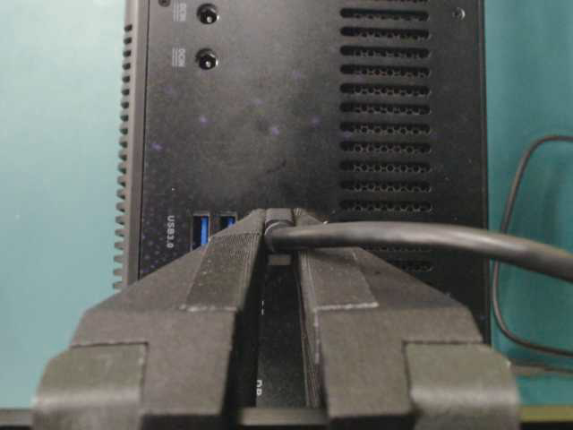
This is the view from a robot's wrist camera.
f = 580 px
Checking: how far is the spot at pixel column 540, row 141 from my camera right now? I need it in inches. 14.7
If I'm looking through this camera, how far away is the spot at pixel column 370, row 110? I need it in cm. 18.5
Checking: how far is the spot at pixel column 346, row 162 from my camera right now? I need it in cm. 18.4
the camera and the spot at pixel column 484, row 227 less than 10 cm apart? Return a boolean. false
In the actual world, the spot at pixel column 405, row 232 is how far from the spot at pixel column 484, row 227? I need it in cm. 8.7
